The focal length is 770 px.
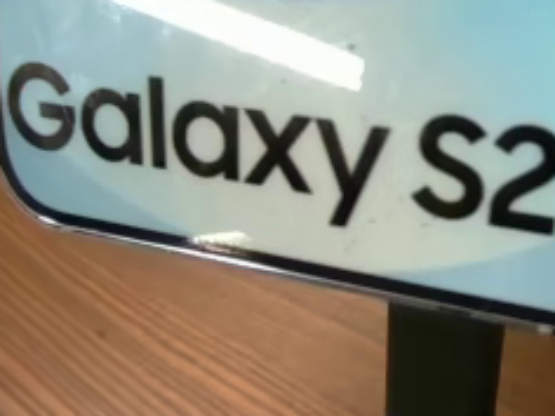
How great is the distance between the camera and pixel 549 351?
358 mm

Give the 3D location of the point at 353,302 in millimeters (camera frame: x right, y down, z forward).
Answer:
(42, 51, 412)

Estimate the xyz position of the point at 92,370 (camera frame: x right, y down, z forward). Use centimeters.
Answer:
(-10.5, 9.6, 47.8)

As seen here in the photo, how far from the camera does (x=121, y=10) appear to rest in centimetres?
6.5

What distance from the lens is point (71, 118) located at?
0.070 m

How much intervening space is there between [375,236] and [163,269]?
0.421 meters

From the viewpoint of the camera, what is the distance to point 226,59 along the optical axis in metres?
0.062

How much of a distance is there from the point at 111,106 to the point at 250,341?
0.377 meters

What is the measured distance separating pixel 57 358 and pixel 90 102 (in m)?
0.449

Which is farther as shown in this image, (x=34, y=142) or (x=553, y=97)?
(x=34, y=142)

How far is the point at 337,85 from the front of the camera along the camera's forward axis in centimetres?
5.8

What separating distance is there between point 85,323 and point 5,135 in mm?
430

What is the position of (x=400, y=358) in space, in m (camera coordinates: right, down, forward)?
(0.014, 0.016, 0.082)

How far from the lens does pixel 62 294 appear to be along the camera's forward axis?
50.2cm

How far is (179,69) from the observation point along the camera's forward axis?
6.4cm

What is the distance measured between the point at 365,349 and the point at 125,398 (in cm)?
14.9

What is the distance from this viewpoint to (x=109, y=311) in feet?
1.586

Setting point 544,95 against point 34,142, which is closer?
point 544,95

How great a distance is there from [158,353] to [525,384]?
0.213 meters

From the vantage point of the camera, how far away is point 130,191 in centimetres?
6.9
